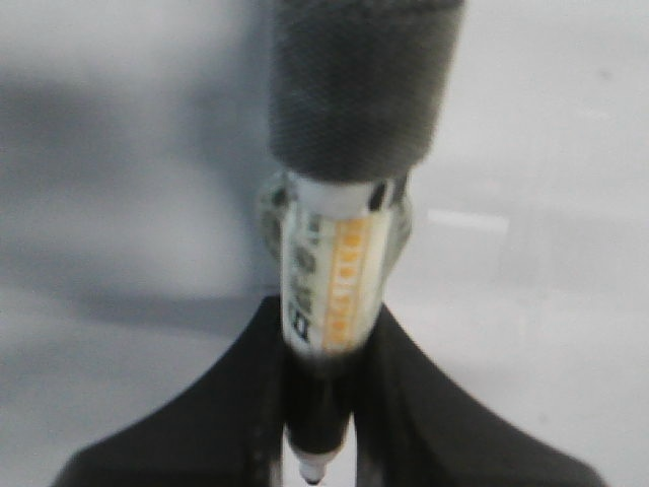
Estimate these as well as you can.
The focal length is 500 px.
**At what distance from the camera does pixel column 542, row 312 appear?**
Depth: 13.4 centimeters.

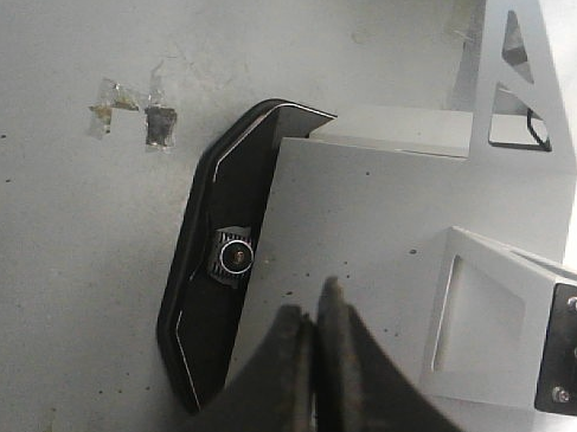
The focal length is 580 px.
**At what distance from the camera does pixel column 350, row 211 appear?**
Depth: 69.0 centimeters.

